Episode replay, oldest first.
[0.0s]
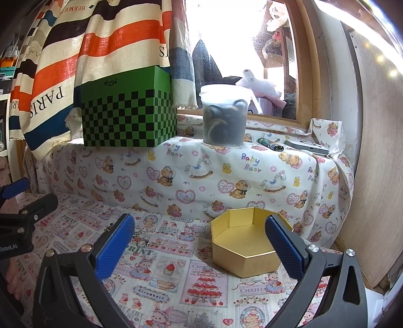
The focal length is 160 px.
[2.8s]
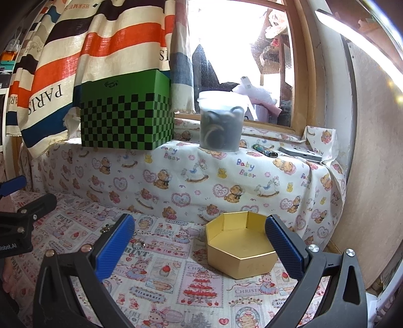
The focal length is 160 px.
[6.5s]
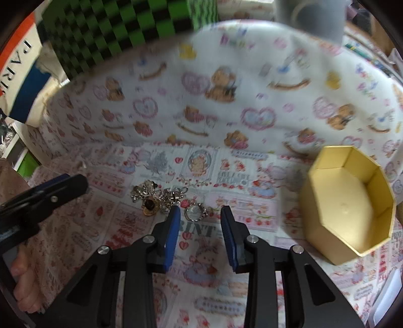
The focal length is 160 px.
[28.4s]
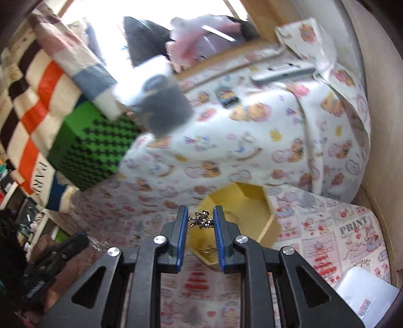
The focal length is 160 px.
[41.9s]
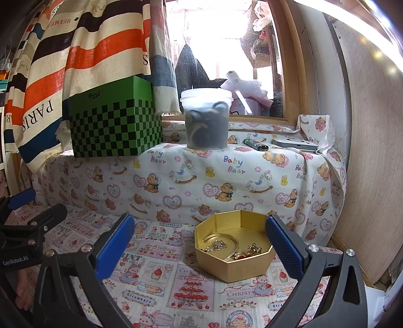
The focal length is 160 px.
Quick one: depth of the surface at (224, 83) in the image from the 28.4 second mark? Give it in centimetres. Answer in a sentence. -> The camera is 22.9 cm from the surface at (224, 83) in the image from the 28.4 second mark.
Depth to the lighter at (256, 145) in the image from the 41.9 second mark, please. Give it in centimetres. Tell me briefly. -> Looks like 26.0 cm.
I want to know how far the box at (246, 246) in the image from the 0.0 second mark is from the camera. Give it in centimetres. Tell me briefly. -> Approximately 21.2 cm.
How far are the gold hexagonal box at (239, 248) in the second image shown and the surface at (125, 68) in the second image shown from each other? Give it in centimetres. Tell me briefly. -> Around 45.9 cm, point to point.
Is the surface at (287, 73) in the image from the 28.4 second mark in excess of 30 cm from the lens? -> No.
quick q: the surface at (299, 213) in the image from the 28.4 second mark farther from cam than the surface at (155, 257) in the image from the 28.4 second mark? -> Yes.
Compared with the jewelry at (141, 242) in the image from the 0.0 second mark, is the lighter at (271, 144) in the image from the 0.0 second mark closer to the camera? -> No.
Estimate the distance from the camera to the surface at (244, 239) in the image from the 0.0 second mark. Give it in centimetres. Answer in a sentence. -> Its depth is about 23.1 cm.
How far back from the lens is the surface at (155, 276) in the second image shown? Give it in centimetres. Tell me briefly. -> 16.0 cm from the camera.
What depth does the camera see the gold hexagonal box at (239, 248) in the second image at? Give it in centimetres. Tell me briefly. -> Around 21.9 cm.
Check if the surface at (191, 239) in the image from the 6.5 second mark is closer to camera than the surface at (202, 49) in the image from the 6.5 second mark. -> No.
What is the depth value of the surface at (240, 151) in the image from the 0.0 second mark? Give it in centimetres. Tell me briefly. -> 24.0 cm, roughly.
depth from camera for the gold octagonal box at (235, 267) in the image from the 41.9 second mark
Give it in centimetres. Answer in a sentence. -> It's 14.6 cm away.
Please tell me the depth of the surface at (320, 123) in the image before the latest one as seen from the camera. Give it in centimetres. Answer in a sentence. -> The surface at (320, 123) in the image before the latest one sits about 14.1 cm away.
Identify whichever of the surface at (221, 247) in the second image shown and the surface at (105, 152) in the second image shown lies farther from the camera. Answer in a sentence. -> The surface at (105, 152) in the second image shown lies farther out.
